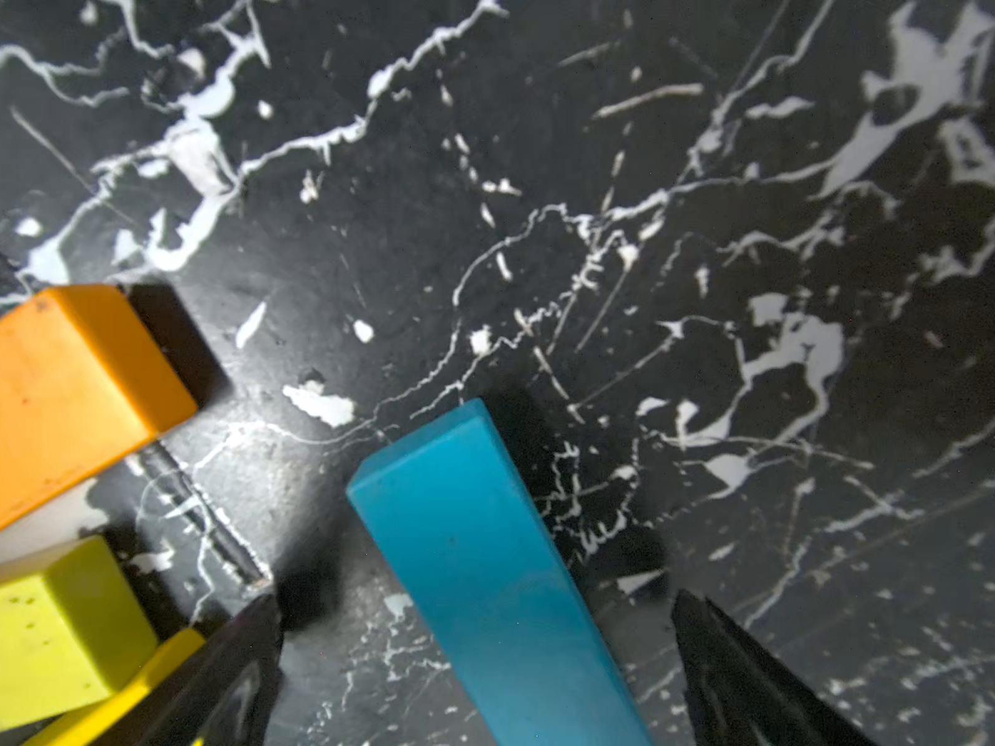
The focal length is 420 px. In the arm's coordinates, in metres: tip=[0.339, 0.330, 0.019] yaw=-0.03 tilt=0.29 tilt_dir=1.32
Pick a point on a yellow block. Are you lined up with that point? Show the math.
Yellow block: at (11, 638)
Spot straight below the gripper: (484, 616)
Offset right in the image ≈ -0.093 m
Offset up in the image ≈ 0.004 m
Image right, in the arm's axes = (cos(yaw), sin(yaw)) = (cos(-0.03), sin(-0.03)) = (1.000, -0.030)
Image up, in the arm's axes = (-sin(yaw), cos(yaw)) = (0.030, 1.000)
Move = offset right * image right + offset up * image up = -0.093 * (1.000, -0.030) + 0.004 * (0.030, 1.000) = (-0.093, 0.007) m
Target = tip + move = (0.339, 0.330) + (-0.093, 0.007) = (0.246, 0.337) m
Distance to move = sqrt((-0.093)^2 + 0.007^2) = 0.093 m
Lined up (within 0.02 m)? 0.093 >= 0.02, so no
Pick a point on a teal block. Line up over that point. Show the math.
Teal block: at (482, 569)
Spot straight below the gripper: (484, 616)
Offset right in the image ≈ -0.001 m
Offset up in the image ≈ 0.018 m
Image right, in the arm's axes = (cos(yaw), sin(yaw)) = (cos(-0.03), sin(-0.03)) = (1.000, -0.030)
Image up, in the arm's axes = (-sin(yaw), cos(yaw)) = (0.030, 1.000)
Move = offset right * image right + offset up * image up = -0.001 * (1.000, -0.030) + 0.018 * (0.030, 1.000) = (0.000, 0.018) m
Target = tip + move = (0.339, 0.330) + (0.000, 0.018) = (0.339, 0.348) m
Distance to move = sqrt(0.000^2 + 0.018^2) = 0.018 m
Already lined up (within 0.02 m)? 0.018 < 0.02, so yes
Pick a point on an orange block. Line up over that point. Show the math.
Orange block: at (30, 413)
Spot straight below the gripper: (484, 616)
Offset right in the image ≈ -0.081 m
Offset up in the image ≈ 0.047 m
Image right, in the arm's axes = (cos(yaw), sin(yaw)) = (cos(-0.03), sin(-0.03)) = (1.000, -0.030)
Image up, in the arm's axes = (-sin(yaw), cos(yaw)) = (0.030, 1.000)
Move = offset right * image right + offset up * image up = -0.081 * (1.000, -0.030) + 0.047 * (0.030, 1.000) = (-0.080, 0.049) m
Target = tip + move = (0.339, 0.330) + (-0.080, 0.049) = (0.259, 0.379) m
Distance to move = sqrt((-0.080)^2 + 0.049^2) = 0.094 m
Already lined up (within 0.02 m)? 0.094 >= 0.02, so no
